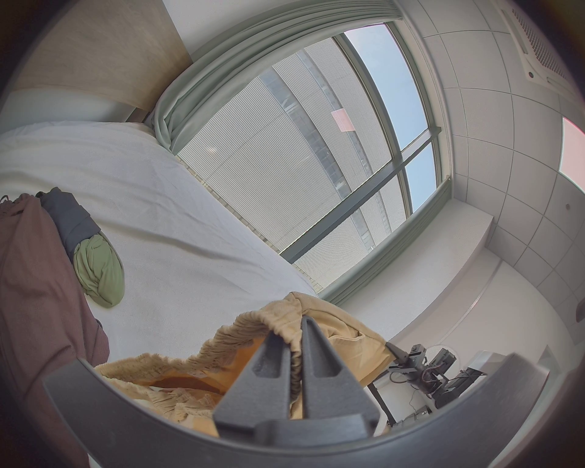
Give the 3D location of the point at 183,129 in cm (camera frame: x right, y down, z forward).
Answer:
(-66.0, -63.9, 72.6)

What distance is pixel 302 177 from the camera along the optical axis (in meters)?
1.285

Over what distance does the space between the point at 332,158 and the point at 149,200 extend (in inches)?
52.35

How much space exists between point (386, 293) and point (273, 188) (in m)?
1.788

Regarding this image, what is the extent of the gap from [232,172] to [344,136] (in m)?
0.990

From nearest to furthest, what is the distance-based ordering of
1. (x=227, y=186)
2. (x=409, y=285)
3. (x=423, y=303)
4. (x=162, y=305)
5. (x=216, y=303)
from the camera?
(x=162, y=305)
(x=216, y=303)
(x=227, y=186)
(x=423, y=303)
(x=409, y=285)

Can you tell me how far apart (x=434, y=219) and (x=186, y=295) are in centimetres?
283.6

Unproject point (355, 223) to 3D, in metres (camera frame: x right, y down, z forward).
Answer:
(0.660, -0.108, 1.571)

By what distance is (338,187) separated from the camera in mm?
1443

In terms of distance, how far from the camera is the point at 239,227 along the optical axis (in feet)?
3.400

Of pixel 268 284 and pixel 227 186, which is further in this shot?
pixel 227 186

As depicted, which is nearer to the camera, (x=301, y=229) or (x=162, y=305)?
(x=162, y=305)

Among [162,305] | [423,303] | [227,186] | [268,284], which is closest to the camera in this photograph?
[162,305]

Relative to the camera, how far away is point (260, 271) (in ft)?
2.716

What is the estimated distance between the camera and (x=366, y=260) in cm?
175.5

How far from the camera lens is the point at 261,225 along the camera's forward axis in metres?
1.370

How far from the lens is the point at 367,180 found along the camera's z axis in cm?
150.8

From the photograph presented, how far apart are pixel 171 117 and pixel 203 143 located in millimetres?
294

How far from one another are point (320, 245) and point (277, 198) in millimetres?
635

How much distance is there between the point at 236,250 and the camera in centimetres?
75.8

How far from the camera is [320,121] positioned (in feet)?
3.575

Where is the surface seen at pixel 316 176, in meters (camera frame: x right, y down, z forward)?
(0.212, -0.501, 1.318)

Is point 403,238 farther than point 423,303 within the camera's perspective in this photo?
Yes
